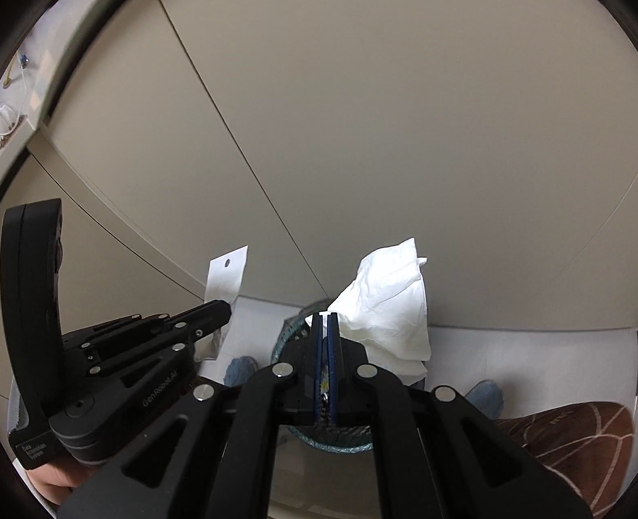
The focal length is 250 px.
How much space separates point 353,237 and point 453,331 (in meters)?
0.48

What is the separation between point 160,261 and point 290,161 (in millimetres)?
533

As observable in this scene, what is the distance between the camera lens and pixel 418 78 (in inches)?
4.45

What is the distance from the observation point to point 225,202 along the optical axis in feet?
0.95

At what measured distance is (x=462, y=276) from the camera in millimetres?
302

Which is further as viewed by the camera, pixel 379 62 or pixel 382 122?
pixel 382 122

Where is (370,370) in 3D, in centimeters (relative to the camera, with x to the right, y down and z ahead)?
(1.7, 3.8, 7.8)

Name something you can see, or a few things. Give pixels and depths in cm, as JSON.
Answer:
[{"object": "crumpled white tissue", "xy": [385, 311], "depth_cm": 13.8}]

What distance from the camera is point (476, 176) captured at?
0.535ft

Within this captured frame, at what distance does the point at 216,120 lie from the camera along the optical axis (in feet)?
0.59

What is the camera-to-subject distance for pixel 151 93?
0.497 ft

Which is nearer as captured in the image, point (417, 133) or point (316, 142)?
point (417, 133)

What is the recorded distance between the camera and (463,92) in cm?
10.9

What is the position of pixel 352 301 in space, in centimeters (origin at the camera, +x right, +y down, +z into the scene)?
(2.1, 2.6, 15.2)

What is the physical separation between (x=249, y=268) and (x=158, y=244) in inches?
10.01

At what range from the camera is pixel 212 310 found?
0.525 ft

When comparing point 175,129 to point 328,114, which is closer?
point 328,114

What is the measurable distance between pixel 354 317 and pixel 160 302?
62.3 centimetres
